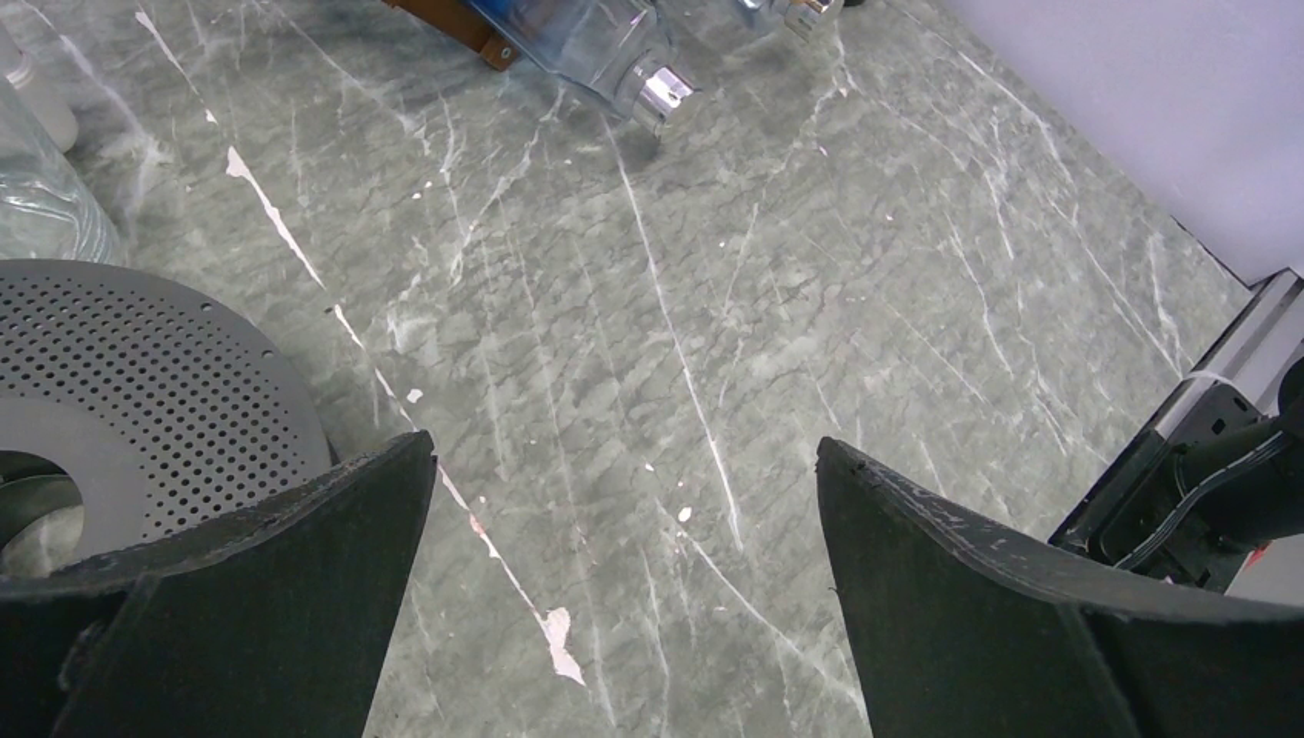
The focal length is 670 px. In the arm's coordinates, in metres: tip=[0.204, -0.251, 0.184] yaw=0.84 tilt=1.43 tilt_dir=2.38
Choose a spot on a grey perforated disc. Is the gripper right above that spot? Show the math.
Grey perforated disc: at (151, 392)
Going straight down, the gripper lands at: (531, 601)
Error right in the picture ≈ -0.144 m
Error up in the picture ≈ 0.047 m
Picture right, in the arm's axes = (cos(yaw), sin(yaw)) = (cos(0.84), sin(0.84)) = (0.667, 0.745)
Picture up, in the arm's axes = (-sin(yaw), cos(yaw)) = (-0.745, 0.667)
Move = error right × picture right + error up × picture up = -0.144 × (0.667, 0.745) + 0.047 × (-0.745, 0.667) = (-0.131, -0.076) m
Target = tip + move = (0.204, -0.251) + (-0.131, -0.076) = (0.073, -0.327) m
Length of the move = √((-0.131)² + (-0.076)²) = 0.151 m
Lined up (within 0.02 m)? 0.151 ≥ 0.02, so no
